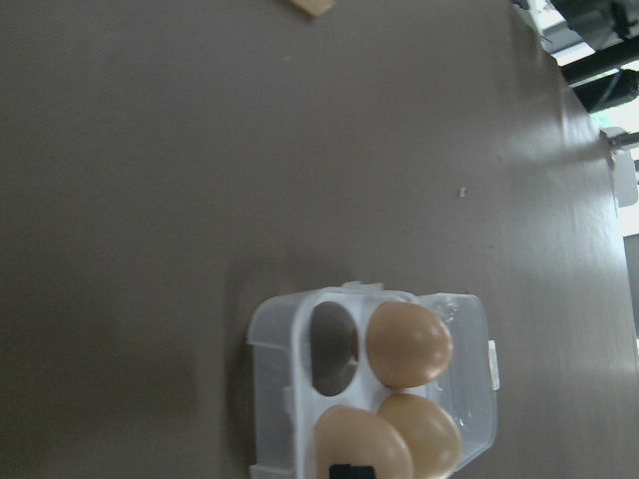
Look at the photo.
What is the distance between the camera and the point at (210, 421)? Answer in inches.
7.6

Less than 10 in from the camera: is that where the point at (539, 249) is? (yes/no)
no

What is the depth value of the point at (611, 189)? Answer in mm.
984

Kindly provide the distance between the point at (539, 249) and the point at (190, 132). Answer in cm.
47.4

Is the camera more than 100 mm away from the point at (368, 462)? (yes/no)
yes

